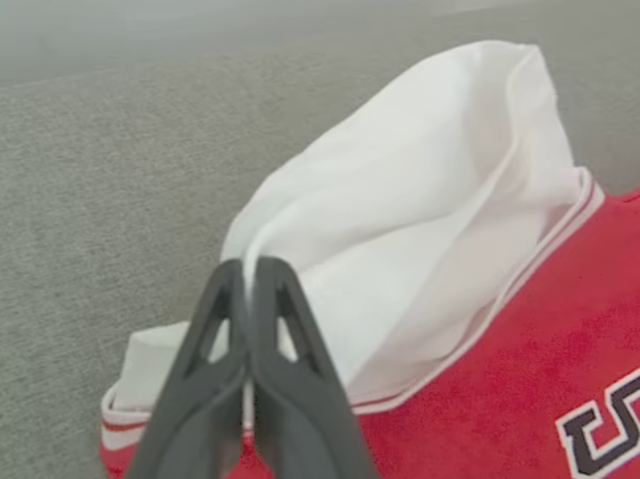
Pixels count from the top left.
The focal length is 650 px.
[INFO] point (435, 155) distance to camera (cm): 14.1
[INFO] camera depth of point (501, 65) (cm): 16.0
[INFO] point (551, 342) depth value (cm): 26.0
[INFO] farther one between point (20, 15) and point (190, 177): point (20, 15)
[INFO] point (134, 146) depth from viewpoint (cm): 26.0
[INFO] point (402, 279) depth estimate (cm): 12.9
